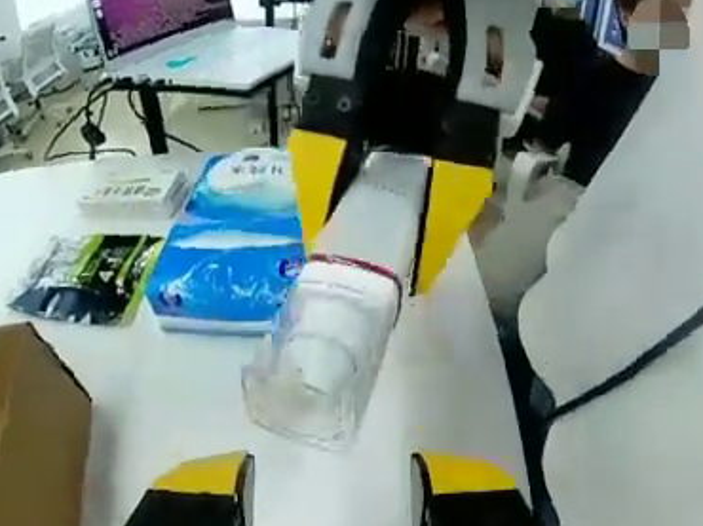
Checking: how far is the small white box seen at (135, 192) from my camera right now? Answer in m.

0.382 m

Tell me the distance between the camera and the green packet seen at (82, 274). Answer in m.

0.320 m

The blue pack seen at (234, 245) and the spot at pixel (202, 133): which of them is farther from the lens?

the spot at pixel (202, 133)

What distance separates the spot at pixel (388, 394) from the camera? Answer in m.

0.264 m

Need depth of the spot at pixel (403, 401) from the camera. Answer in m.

0.260 m

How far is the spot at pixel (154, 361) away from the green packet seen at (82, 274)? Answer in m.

0.138 m

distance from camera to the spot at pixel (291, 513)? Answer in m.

0.198 m

